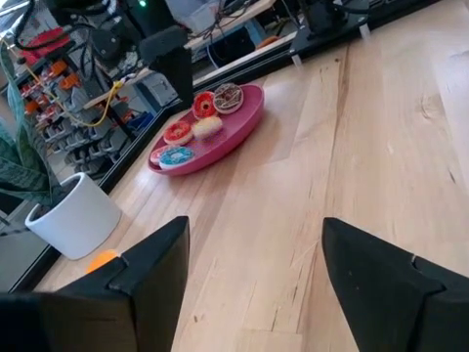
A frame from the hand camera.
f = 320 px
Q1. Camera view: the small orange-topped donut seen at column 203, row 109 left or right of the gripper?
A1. Left

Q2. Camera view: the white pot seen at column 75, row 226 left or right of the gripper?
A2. Left

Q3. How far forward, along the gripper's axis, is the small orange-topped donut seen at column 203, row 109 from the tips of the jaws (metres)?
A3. 0.436 metres

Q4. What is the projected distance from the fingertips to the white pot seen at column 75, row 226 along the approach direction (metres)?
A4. 0.248 metres

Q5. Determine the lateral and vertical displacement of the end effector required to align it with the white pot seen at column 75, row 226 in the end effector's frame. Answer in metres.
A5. Left: 0.200 metres, then down: 0.132 metres

